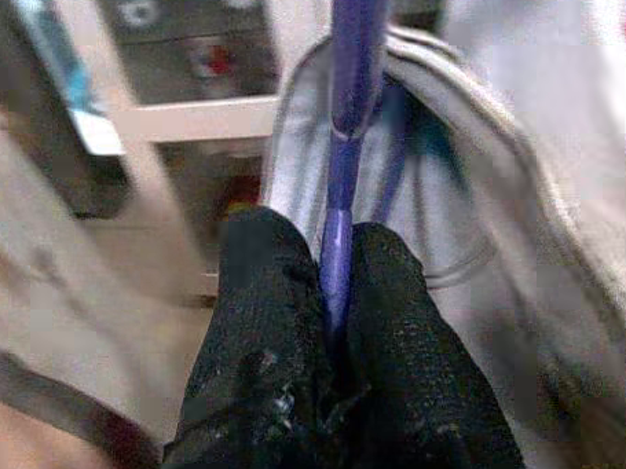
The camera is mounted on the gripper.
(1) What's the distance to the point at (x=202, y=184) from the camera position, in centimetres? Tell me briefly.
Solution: From where the picture was taken, the point at (x=202, y=184) is about 92.8 centimetres away.
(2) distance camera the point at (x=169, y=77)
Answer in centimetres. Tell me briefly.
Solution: In camera coordinates, the point at (x=169, y=77) has a depth of 84.4 centimetres.
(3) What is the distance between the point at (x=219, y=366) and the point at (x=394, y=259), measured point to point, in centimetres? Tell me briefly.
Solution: Measured point to point, the point at (x=219, y=366) and the point at (x=394, y=259) are 3.0 centimetres apart.
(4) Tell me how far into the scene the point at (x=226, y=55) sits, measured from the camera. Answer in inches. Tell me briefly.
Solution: The point at (x=226, y=55) appears at a camera distance of 33.1 inches.
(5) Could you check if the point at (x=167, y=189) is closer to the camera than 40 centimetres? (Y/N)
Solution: N
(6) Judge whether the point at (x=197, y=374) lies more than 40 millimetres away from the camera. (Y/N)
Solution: Y
